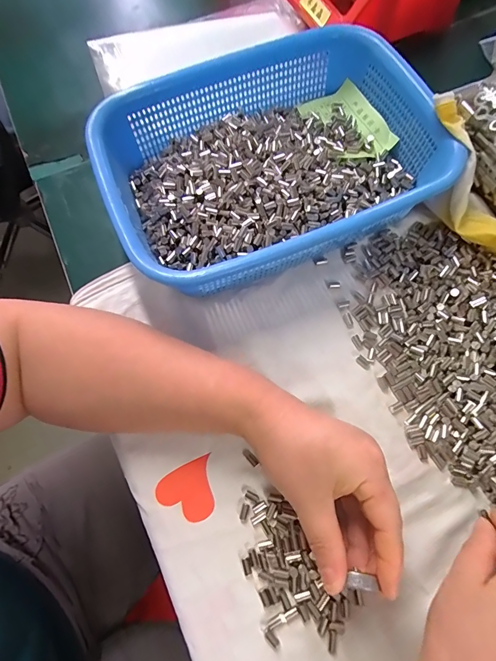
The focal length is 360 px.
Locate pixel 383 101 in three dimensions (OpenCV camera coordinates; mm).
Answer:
(131, -222, 349)

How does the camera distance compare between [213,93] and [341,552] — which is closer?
[341,552]

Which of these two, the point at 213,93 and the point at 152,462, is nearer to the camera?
the point at 152,462

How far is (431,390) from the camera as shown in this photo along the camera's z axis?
29.1 centimetres

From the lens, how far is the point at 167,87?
332mm

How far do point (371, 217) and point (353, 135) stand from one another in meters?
0.133

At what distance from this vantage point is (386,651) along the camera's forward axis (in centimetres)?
23.8

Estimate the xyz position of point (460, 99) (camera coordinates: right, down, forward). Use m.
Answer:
(0.170, -0.185, 0.288)

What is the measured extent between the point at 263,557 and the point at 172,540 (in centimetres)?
6.7

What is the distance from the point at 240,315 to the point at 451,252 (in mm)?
196

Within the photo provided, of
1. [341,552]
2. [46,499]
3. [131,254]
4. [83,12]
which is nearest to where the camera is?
[341,552]

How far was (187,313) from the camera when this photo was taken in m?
0.322

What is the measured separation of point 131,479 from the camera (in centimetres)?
27.9

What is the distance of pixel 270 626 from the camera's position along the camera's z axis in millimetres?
244

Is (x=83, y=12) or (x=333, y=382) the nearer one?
(x=333, y=382)

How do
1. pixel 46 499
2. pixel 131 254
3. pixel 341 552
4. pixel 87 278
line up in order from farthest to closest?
pixel 46 499, pixel 87 278, pixel 131 254, pixel 341 552

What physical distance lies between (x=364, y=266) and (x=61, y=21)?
1.596 feet

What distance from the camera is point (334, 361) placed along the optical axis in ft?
1.004

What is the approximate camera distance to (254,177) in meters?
0.317

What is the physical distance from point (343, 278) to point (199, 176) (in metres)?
0.160

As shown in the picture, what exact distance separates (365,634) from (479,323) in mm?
242

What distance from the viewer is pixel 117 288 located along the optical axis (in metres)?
0.329

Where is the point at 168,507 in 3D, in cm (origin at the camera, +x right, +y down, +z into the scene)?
(-6.0, 13.4, 27.2)
